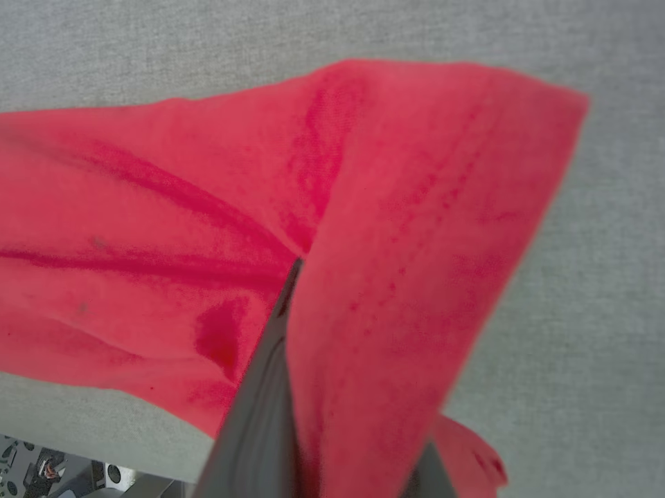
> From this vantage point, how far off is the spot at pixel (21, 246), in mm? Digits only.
159
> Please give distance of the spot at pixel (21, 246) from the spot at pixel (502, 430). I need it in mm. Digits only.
233
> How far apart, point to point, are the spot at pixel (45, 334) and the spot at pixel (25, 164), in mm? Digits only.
87
